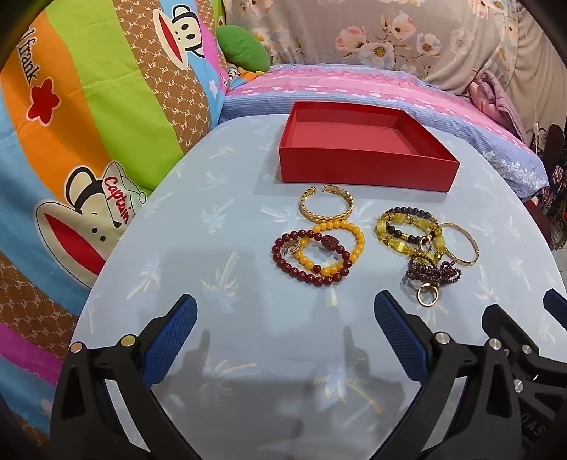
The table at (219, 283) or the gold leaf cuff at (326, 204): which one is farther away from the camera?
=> The gold leaf cuff.
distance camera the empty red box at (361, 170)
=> 24.7 cm.
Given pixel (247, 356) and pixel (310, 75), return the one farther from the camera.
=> Pixel (310, 75).
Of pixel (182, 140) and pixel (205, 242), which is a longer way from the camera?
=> Pixel (182, 140).
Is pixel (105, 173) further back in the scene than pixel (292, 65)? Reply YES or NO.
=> NO.
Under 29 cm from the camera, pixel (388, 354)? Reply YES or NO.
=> YES.
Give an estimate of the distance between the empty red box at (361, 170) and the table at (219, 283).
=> 20.3 cm.
